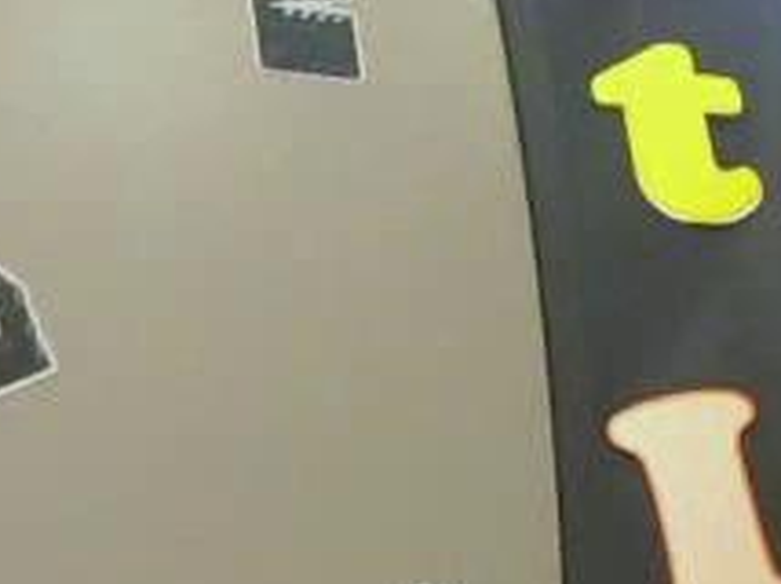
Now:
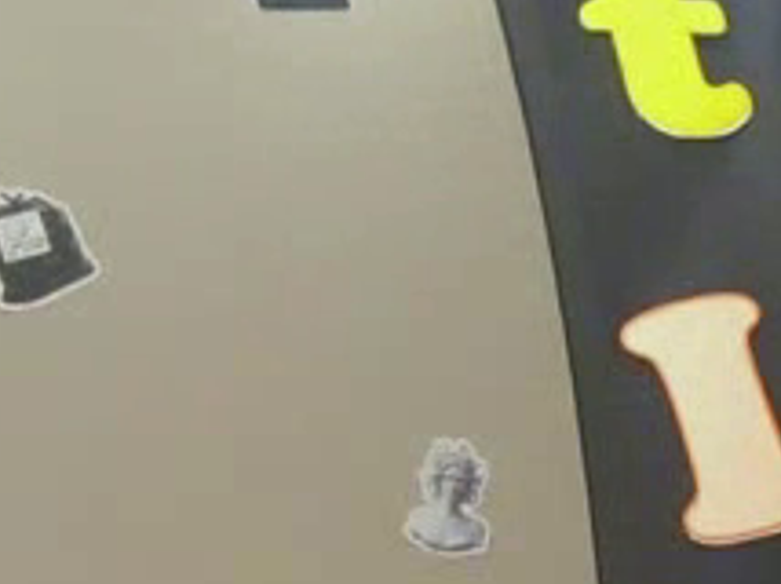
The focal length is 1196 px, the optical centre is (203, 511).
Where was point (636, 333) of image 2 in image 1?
[624, 427]
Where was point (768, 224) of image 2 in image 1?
[769, 318]
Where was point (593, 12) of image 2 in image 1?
[605, 85]
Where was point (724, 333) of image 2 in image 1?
[715, 432]
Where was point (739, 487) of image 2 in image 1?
out of view
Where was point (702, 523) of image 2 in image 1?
out of view
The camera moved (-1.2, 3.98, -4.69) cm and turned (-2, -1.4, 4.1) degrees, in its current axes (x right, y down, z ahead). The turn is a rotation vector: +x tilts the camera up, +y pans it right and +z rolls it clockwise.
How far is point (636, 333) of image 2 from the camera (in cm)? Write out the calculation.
In image 1: (624, 427)
Lens distortion: too large to triangulate
Depth ≈ 123.6 cm
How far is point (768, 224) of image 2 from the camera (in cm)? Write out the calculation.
In image 1: (769, 318)
Lens distortion: too large to triangulate
Depth ≈ 125.7 cm
